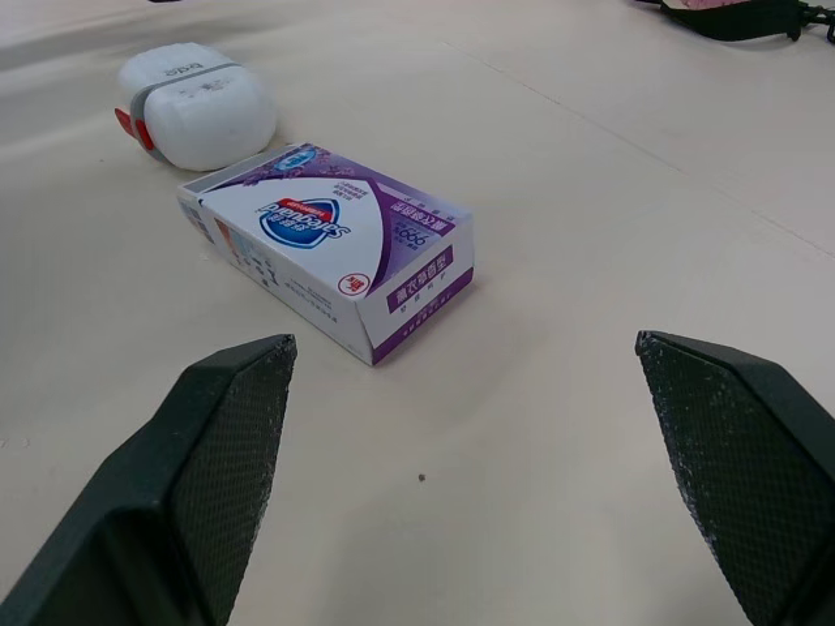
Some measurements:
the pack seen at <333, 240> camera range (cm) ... 18.0
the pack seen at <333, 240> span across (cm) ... 6.4
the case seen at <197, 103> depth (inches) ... 9.8
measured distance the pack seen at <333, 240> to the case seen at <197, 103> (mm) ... 132
